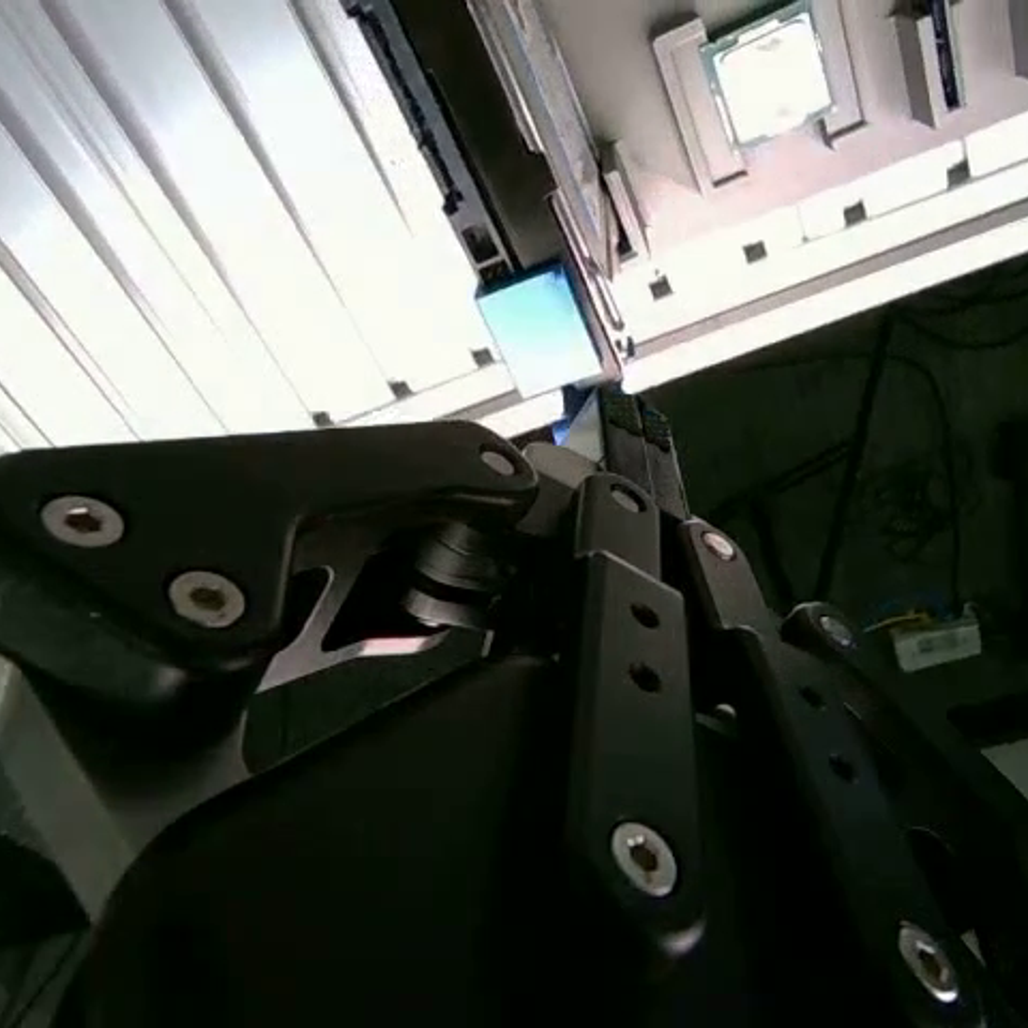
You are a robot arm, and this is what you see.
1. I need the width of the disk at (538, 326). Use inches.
0.8 in
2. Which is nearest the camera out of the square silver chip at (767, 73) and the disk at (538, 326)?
the disk
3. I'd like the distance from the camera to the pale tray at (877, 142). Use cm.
30.4 cm
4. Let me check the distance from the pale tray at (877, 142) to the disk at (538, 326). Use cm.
19.1 cm
